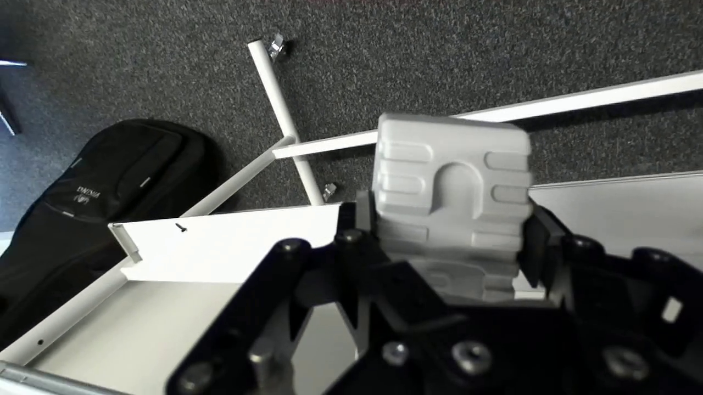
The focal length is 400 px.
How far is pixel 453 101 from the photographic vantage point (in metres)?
0.965

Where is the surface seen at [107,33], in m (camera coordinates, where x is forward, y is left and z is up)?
(1.250, 0.762, 0.517)

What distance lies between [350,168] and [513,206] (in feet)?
3.387

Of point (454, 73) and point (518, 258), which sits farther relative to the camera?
point (454, 73)

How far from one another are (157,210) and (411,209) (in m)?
1.127

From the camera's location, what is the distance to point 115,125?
4.354 feet

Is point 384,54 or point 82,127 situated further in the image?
point 82,127

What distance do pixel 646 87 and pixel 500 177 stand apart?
0.652 metres

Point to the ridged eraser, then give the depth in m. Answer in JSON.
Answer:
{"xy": [458, 188], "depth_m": 0.153}

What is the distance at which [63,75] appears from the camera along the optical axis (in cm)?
141.1

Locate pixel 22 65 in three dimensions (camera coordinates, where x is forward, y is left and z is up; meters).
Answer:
(1.465, 1.201, 0.489)

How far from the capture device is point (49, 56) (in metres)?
1.392

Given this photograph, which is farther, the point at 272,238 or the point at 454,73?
the point at 454,73

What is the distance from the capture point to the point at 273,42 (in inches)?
40.16

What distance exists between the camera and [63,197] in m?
1.097

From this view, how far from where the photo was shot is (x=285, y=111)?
1.038m

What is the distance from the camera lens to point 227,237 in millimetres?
507

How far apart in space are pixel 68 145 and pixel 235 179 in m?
1.155
